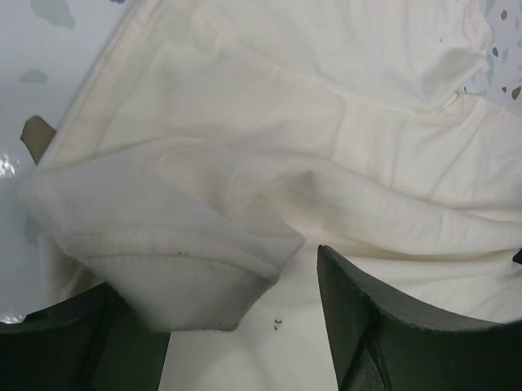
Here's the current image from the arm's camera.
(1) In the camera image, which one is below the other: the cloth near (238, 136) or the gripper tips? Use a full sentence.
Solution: The gripper tips appear below the cloth near (238, 136) in the camera image.
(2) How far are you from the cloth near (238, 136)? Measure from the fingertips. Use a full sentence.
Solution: Measured at the fingertips, my distance to the cloth near (238, 136) is 0.058 m.
